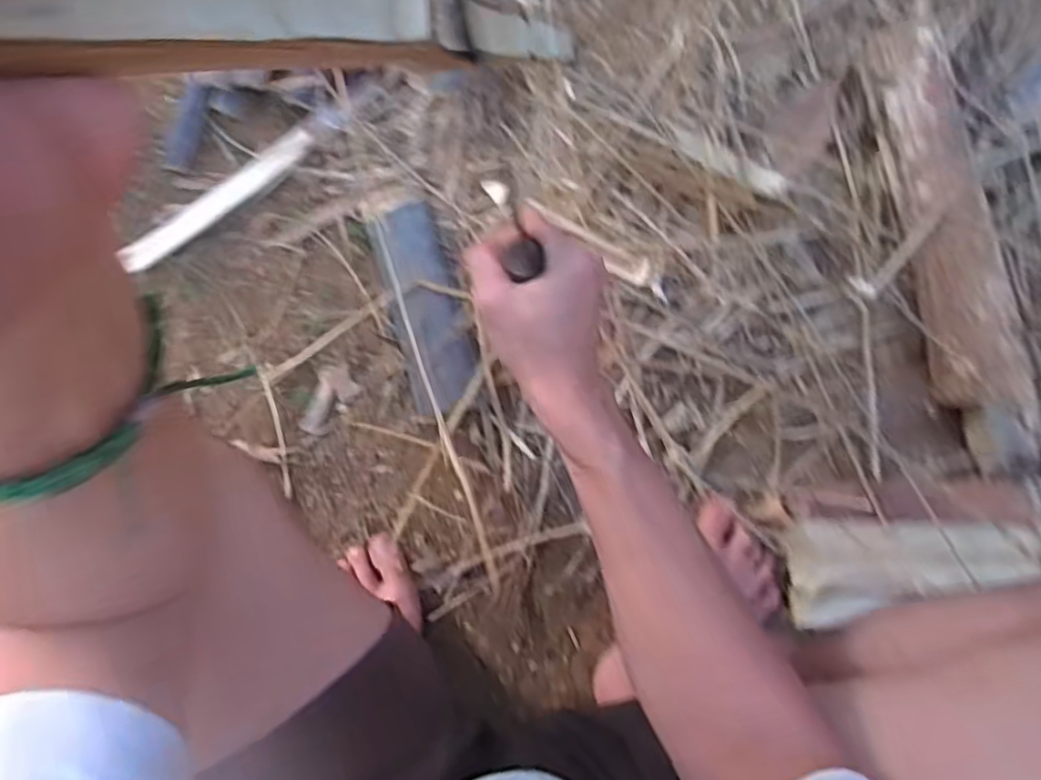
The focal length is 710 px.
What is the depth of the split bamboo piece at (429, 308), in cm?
75.3
